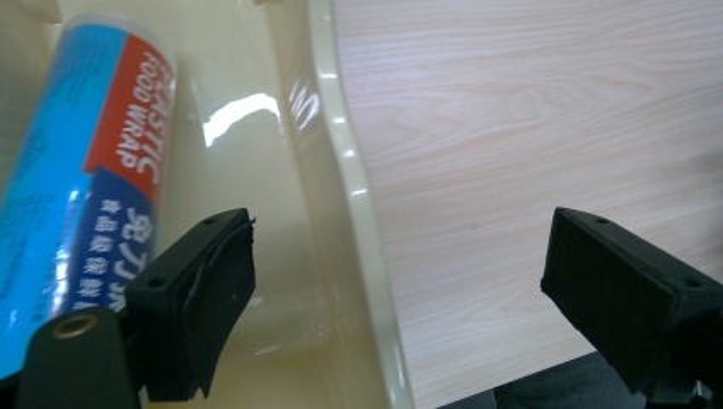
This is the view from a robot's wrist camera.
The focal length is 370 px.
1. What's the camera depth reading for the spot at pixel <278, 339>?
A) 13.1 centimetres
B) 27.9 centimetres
B
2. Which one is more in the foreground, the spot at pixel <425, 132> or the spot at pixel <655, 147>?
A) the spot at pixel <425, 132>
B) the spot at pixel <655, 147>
A
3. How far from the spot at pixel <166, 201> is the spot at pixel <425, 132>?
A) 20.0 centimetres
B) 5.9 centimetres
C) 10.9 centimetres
A
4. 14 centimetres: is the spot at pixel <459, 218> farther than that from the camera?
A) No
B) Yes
B
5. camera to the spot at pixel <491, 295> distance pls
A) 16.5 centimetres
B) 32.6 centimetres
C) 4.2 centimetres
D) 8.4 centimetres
B
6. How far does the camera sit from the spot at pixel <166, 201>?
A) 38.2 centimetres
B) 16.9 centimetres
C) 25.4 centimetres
C
